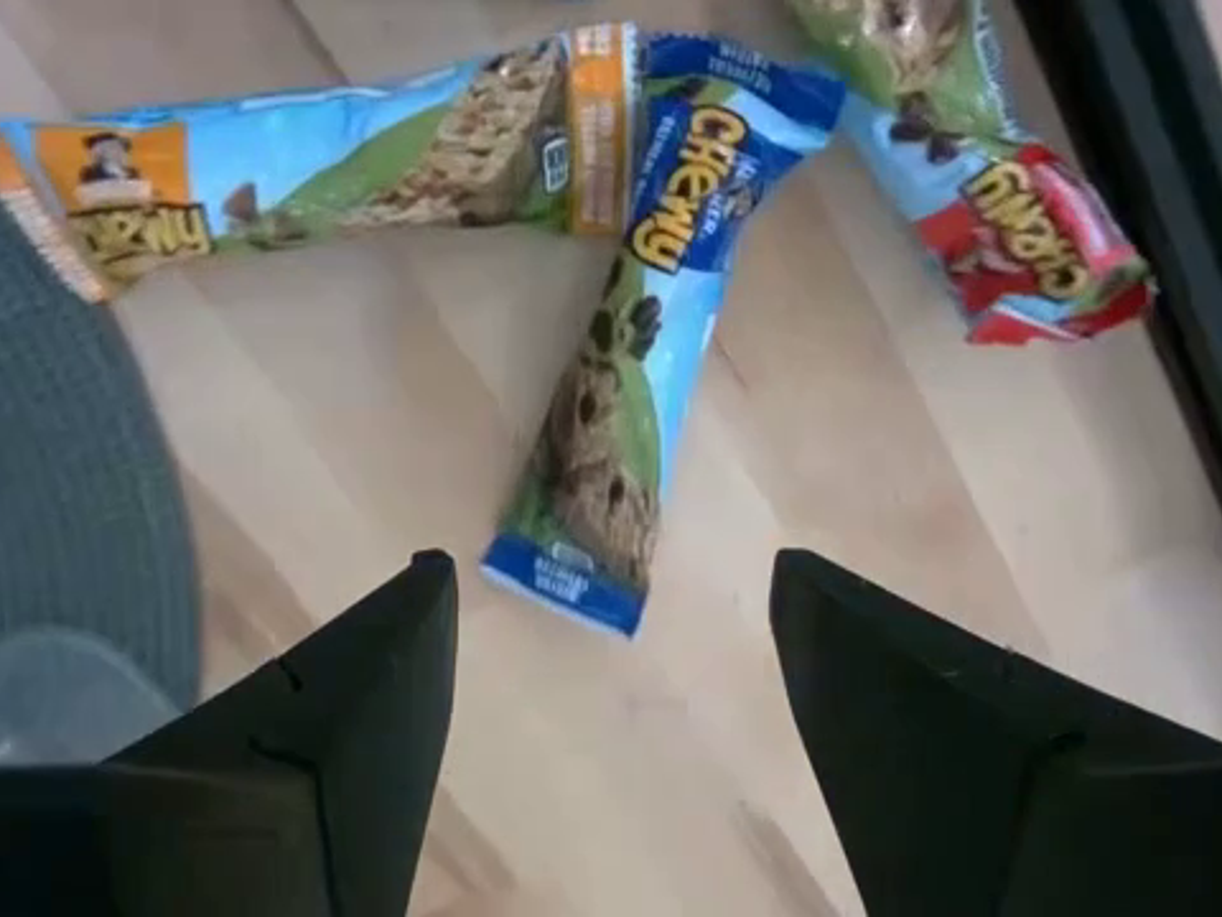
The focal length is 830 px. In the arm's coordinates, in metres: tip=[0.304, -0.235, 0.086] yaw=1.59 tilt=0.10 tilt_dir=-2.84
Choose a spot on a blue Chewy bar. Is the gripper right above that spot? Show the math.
Blue Chewy bar: pixel (622, 332)
Going straight down, the gripper lands at: (614, 447)
Offset right in the picture ~ 0.000 m
Offset up in the picture ~ 0.025 m
Picture right, in the arm's axes = (cos(yaw), sin(yaw)) = (cos(1.59), sin(1.59)) = (-0.019, 1.000)
Picture up, in the arm's axes = (-sin(yaw), cos(yaw)) = (-1.000, -0.019)
Move = offset right * picture right + offset up * picture up = 0.000 * (-0.019, 1.000) + 0.025 * (-1.000, -0.019) = (-0.025, 0.000) m
Goal = tip + move = (0.304, -0.235) + (-0.025, 0.000) = (0.279, -0.235) m
Distance to move = sqrt((-0.025)**2 + 0.000**2) = 0.025 m
Lined up (within 0.02 m)? 0.025 >= 0.02, so no
